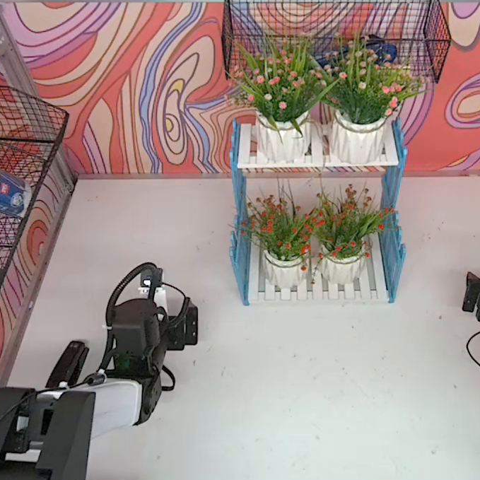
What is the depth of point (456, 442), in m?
0.854
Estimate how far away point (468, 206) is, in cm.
124.9
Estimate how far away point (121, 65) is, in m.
1.041
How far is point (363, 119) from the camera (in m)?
0.815
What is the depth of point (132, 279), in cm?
69.8
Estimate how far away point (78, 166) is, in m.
1.234
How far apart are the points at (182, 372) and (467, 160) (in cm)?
81.9
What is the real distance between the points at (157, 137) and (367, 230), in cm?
55.4
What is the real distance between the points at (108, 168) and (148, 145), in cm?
12.8
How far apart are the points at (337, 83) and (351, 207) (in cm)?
26.2
